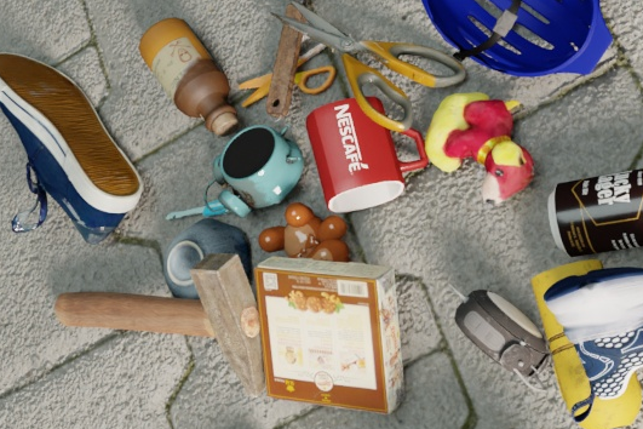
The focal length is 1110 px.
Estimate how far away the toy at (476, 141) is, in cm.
112.2
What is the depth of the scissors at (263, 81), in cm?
126.8
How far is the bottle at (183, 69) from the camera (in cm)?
128.2
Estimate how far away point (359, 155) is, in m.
1.123
